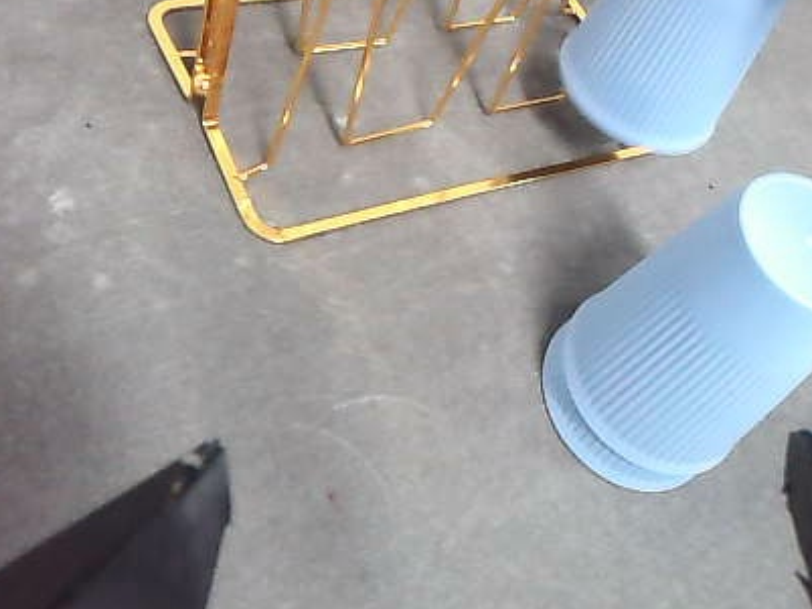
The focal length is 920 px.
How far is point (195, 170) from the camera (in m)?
0.375
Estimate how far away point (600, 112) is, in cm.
41.3
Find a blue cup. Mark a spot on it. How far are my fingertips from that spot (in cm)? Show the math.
Where the fingertips would meet: at (516, 464), depth ~ 12.3 cm
Blue cup: at (677, 359), depth ~ 31.9 cm
Forward = object depth - fingertip depth = 31.9 - 12.3 = 19.6 cm
Right of the fingertips ~ 5.7 cm
Down from the fingertips ~ 1.0 cm
Total distance = sqrt(forward**2 + right**2 + down**2) = sqrt(19.6**2 + 5.7**2 + 1.0**2) = 20.4 cm
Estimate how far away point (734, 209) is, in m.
0.301
